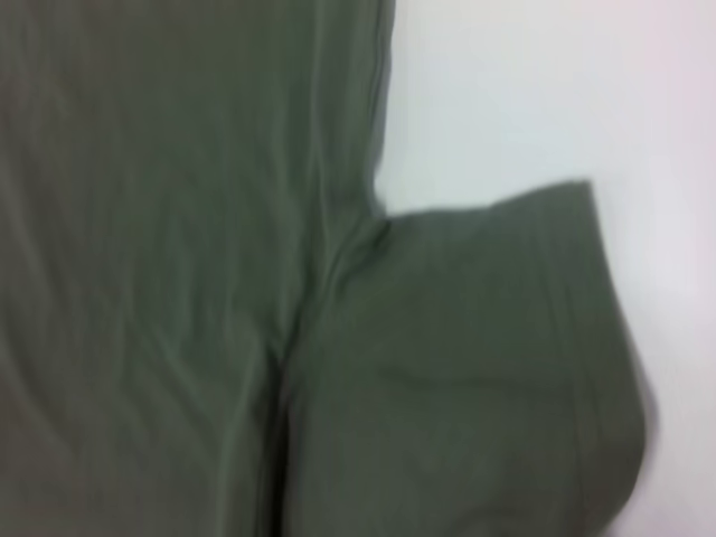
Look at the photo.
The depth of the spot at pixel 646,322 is 22.0 cm.
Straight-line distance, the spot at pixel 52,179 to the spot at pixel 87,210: 4.0 cm.
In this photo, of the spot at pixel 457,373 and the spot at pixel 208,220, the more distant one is the spot at pixel 208,220.
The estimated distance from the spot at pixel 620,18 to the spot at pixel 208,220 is 19.1 cm.
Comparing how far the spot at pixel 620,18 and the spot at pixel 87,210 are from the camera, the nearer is the spot at pixel 620,18.
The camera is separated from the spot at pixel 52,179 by 37.3 cm.
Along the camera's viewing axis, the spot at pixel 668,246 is 22.3 cm out.
